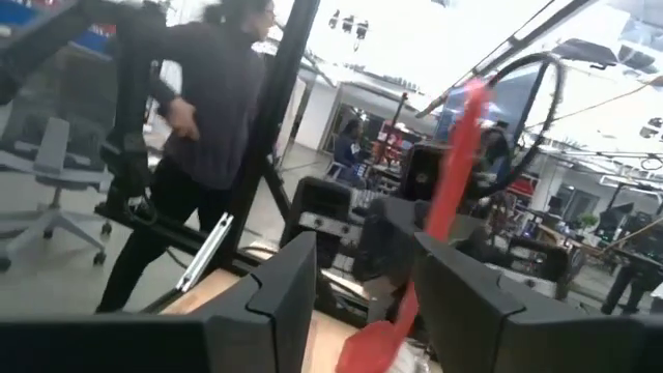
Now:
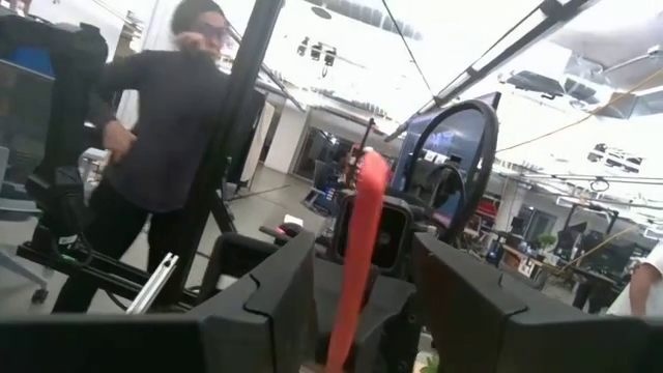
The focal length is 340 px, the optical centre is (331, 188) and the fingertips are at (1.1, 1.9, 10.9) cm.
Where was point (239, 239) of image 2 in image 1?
[319, 183]
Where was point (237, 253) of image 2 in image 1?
[315, 195]
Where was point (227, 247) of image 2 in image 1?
[308, 189]
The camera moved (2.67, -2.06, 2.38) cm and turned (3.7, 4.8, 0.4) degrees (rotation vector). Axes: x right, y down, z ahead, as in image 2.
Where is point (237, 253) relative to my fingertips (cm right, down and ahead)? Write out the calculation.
Same point in image 1: (315, 195)
Lens distortion: small
Without the rotation = (315, 195) rotated by (-3.7, -4.8, -0.4) degrees = (286, 217)
Disparity in x = 286 - 237 = 49 px
Pixels from centre = 286 - 331 = -45 px
Depth = (focal length × move right - pixels from centre × move ahead) / disparity = (340 × 2.67 - (-45) × 2.38) / 49 = (907.8 - (-107.1)) / 49 = 1014.9 / 49 = 20.7 cm
Right of the camera = (x - centre x) × depth / focal length = (237 - 331) × 20.7 / 340 = -5.7 cm
Down from the camera = (y - centre y) × depth / focal length = (253 - 188) × 20.7 / 340 = 4.0 cm
From the fingertips = (right, down, depth) - fingertips = (-5.7, 4.0, 20.7) - (1.1, 1.9, 10.9) = (-6.8, 2.1, 9.8) cm
Between the fingers? no
